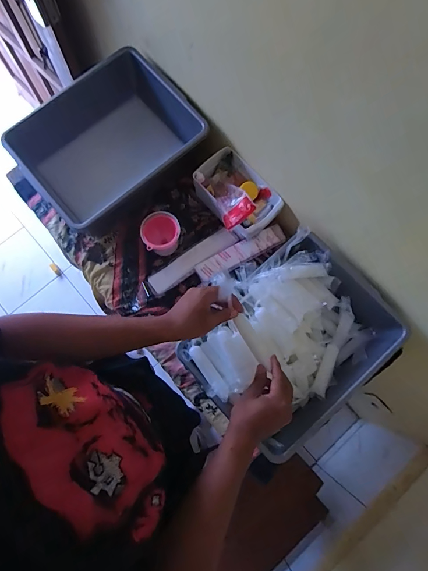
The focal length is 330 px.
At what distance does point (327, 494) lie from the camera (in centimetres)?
108.8

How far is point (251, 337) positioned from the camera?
645mm

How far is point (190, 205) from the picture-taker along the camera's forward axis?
2.723ft

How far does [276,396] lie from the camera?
1.625 ft

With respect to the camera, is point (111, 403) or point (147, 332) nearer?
point (111, 403)

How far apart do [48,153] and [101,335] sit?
620 mm

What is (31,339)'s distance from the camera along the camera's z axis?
0.415 meters

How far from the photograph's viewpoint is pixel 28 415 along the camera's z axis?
28.1cm

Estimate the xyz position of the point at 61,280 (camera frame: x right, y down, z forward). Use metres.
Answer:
(-0.678, -0.016, 1.411)

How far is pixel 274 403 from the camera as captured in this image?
1.604ft

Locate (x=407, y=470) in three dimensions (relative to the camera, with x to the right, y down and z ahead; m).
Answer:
(0.579, 0.558, 0.974)

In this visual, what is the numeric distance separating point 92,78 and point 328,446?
56.31 inches

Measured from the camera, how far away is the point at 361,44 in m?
0.612

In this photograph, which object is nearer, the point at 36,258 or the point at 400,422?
the point at 400,422

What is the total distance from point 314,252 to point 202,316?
299mm

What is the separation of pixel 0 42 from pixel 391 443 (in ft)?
6.603

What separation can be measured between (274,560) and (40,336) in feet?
3.377

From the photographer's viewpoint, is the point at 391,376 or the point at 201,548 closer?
the point at 201,548

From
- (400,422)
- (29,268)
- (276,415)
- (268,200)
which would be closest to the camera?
(276,415)

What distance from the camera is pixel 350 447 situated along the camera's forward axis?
120.8 cm

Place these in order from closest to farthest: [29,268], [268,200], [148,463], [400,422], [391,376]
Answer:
[148,463] < [268,200] < [391,376] < [400,422] < [29,268]

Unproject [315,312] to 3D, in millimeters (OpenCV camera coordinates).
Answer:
(209, 60, 689)

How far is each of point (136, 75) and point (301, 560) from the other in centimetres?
142.9
